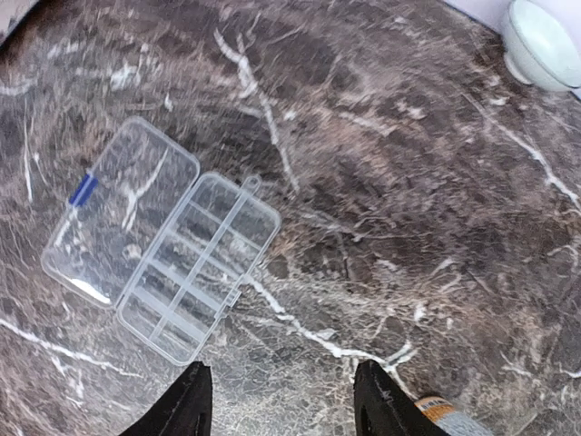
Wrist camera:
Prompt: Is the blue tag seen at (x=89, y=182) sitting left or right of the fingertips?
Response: Hmm, left.

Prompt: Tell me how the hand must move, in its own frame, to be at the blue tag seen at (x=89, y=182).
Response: Move the gripper 5.3 inches left, 1.2 inches up and 4.6 inches forward.

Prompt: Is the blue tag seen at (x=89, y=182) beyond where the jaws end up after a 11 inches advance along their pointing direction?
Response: No

